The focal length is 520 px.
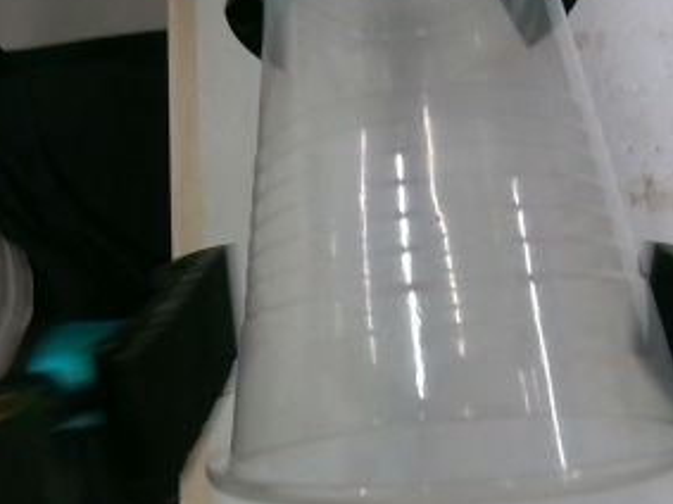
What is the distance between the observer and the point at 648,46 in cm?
19.8

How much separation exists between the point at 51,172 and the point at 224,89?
20.9 centimetres

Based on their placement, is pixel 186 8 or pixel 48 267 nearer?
pixel 186 8

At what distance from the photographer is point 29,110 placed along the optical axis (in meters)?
0.38

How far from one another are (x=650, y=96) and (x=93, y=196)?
0.33 m

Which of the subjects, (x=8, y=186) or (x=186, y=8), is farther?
(x=8, y=186)

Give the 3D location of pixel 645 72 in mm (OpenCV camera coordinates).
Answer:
(124, -72, 196)

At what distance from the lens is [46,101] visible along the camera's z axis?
376 millimetres

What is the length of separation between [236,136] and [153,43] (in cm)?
24.2

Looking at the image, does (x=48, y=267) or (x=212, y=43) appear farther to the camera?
(x=48, y=267)

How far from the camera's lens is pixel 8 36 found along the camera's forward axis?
3.119ft

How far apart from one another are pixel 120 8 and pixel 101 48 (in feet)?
2.04

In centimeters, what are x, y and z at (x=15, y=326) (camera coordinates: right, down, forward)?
(-20.0, 4.7, 34.3)

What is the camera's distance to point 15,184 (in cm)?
36.3

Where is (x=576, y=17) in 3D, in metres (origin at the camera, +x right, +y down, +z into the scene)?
(0.099, -0.097, 0.204)

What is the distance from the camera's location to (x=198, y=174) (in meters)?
0.21

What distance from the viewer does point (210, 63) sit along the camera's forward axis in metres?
0.22

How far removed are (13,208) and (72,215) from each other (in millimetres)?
37

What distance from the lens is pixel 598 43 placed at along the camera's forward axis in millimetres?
200

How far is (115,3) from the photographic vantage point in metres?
0.93

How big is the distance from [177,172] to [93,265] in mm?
183
